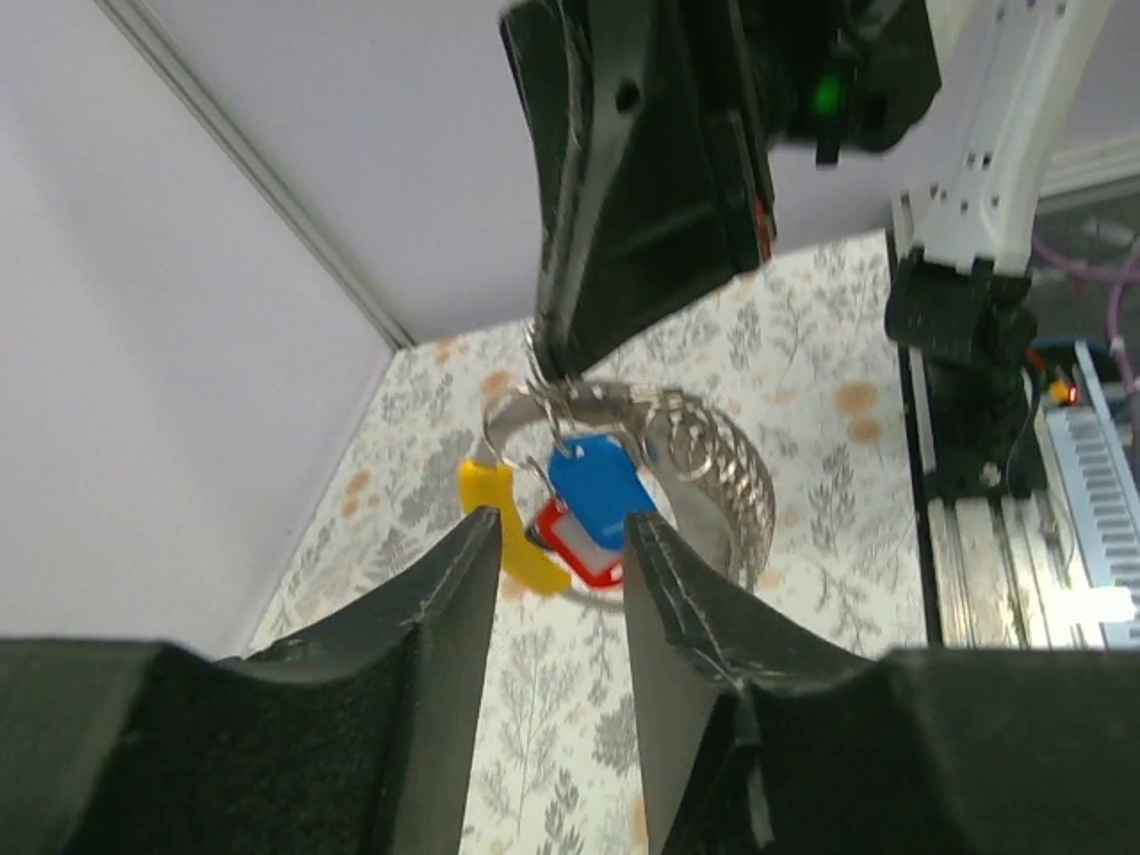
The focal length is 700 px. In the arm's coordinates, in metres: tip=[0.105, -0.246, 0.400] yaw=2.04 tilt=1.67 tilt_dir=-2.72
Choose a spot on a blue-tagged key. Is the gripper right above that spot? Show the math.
Blue-tagged key: at (595, 480)
Going straight down, the gripper lands: below the picture
Error right in the picture ≈ 0.000 m
Error up in the picture ≈ 0.033 m
Picture right, in the arm's axes = (cos(yaw), sin(yaw)) = (cos(2.04), sin(2.04)) = (-0.452, 0.892)
Picture up, in the arm's axes = (-sin(yaw), cos(yaw)) = (-0.892, -0.452)
Move = error right · picture right + error up · picture up = 0.000 · (-0.452, 0.892) + 0.033 · (-0.892, -0.452) = (-0.029, -0.015) m
Target = tip + move = (0.105, -0.246) + (-0.029, -0.015) = (0.076, -0.261) m
Distance to move = √((-0.029)² + (-0.015)²) = 0.033 m
Lined up (within 0.02 m)? 0.033 ≥ 0.02, so no
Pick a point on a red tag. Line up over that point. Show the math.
Red tag: at (595, 565)
Going straight down, the gripper lands: below the picture
Error right in the picture ≈ -0.012 m
Error up in the picture ≈ 0.024 m
Picture right, in the arm's axes = (cos(yaw), sin(yaw)) = (cos(2.04), sin(2.04)) = (-0.452, 0.892)
Picture up, in the arm's axes = (-sin(yaw), cos(yaw)) = (-0.892, -0.452)
Move = error right · picture right + error up · picture up = -0.012 · (-0.452, 0.892) + 0.024 · (-0.892, -0.452) = (-0.016, -0.022) m
Target = tip + move = (0.105, -0.246) + (-0.016, -0.022) = (0.089, -0.268) m
Distance to move = √((-0.016)² + (-0.022)²) = 0.027 m
Lined up already (within 0.02 m)? 0.027 ≥ 0.02, so no
